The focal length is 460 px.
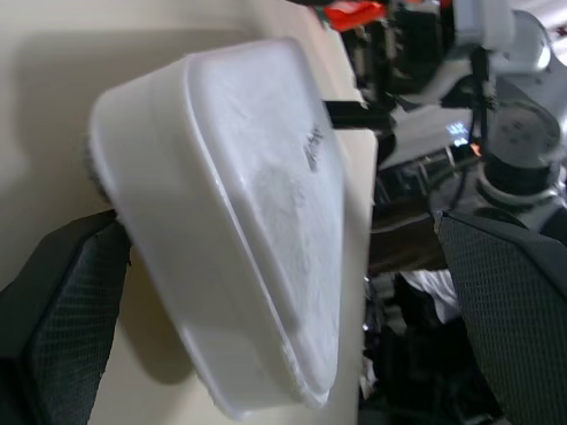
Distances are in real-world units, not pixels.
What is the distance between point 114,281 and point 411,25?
24.4 cm

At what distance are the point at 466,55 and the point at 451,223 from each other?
189 mm

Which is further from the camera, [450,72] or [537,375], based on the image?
[450,72]

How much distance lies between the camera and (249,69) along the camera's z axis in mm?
111

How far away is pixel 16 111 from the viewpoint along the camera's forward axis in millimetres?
97

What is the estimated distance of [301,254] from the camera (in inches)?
4.21

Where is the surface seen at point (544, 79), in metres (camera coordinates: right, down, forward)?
(0.172, -0.088, 0.305)

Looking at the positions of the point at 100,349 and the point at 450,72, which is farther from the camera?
the point at 450,72

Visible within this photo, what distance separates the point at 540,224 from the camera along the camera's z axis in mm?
397

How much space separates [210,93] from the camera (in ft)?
0.271

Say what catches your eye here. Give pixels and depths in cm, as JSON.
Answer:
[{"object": "box", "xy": [253, 223], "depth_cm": 8.4}]

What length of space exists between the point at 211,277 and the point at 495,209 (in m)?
0.377

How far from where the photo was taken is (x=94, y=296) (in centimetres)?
7.4

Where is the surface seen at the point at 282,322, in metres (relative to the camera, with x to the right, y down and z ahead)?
(0.000, 0.022, 0.091)

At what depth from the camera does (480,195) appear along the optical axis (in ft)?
1.366

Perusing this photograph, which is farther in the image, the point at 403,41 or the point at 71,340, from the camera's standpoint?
the point at 403,41

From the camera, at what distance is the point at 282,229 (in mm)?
98

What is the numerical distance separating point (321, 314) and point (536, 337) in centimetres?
5.1
